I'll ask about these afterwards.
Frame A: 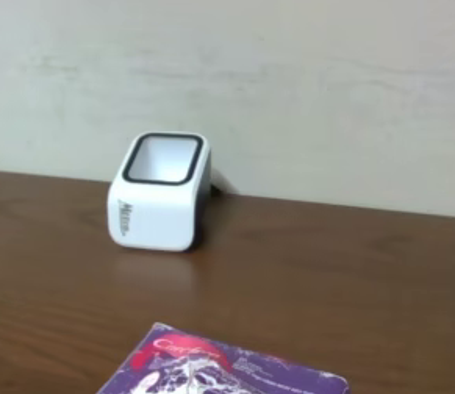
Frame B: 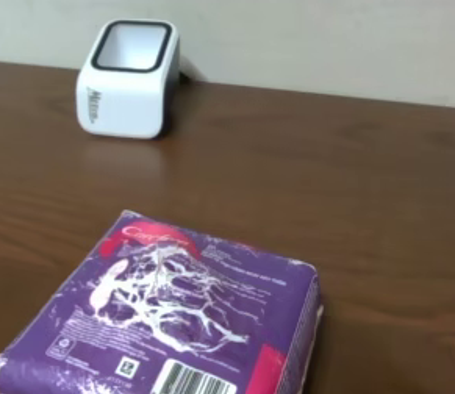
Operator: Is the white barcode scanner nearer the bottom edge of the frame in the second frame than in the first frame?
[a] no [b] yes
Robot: [a] no
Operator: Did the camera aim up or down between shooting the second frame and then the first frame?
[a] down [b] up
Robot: [b] up
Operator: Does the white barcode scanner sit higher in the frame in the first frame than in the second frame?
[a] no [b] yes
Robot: [a] no
